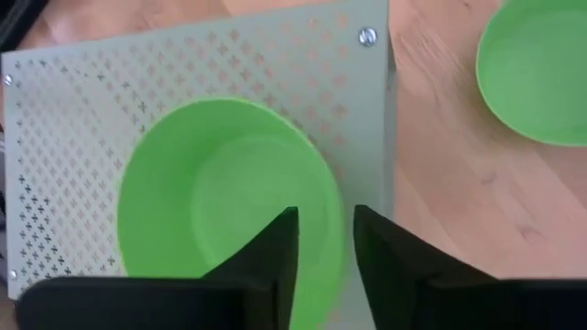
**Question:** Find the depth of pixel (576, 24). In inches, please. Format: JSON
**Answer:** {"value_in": 8.6}

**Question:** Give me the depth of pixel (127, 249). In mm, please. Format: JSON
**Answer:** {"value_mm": 144}

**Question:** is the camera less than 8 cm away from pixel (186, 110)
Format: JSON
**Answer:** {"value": false}

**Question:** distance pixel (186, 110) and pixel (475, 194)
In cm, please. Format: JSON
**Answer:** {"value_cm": 22.6}

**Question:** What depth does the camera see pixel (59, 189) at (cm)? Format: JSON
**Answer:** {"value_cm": 24.1}

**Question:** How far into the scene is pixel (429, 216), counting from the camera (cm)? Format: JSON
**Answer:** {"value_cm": 24.9}

